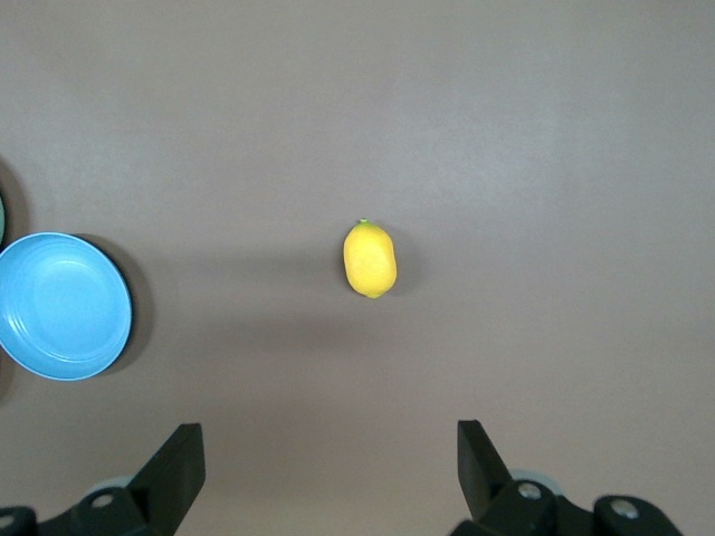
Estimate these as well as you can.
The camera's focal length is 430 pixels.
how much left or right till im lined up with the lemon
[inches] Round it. About 1in to the right, I think.
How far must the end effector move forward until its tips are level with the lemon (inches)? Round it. About 13in, forward only.
